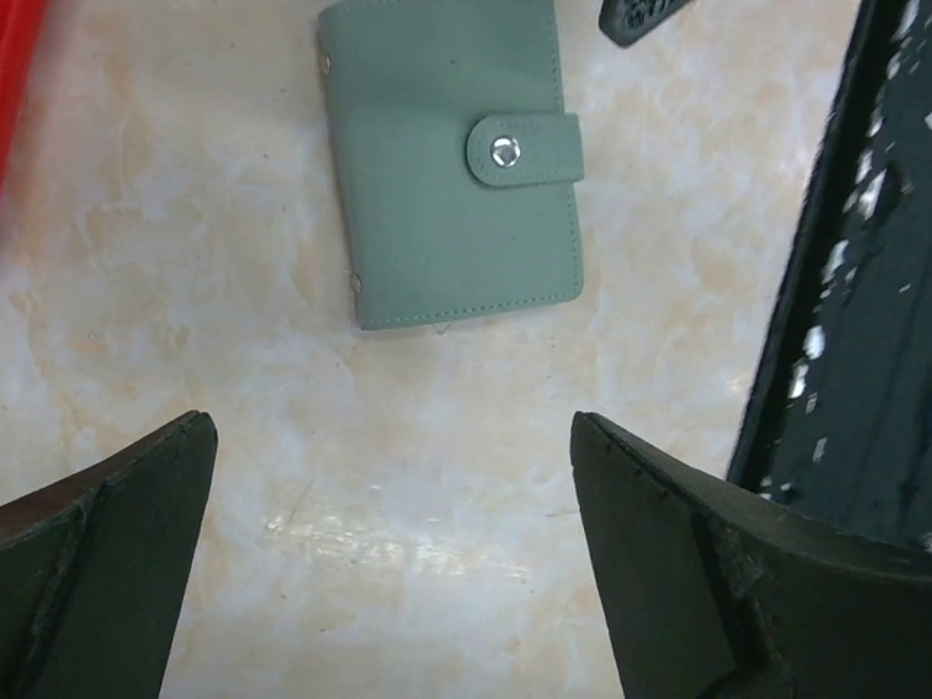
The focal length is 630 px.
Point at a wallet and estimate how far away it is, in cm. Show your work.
Pixel: (456, 144)
Opposite edges: (337, 169), (579, 135)
Span in the image = √((579 - 337)² + (169 - 135)²) = 244 px
Actual span ≈ 8.0 cm
Depth = focal length × actual span / span in the image = 630 × 8.0 / 244 = 20.7 cm
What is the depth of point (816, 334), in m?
0.244
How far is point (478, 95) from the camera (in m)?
0.198
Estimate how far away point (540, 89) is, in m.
0.203
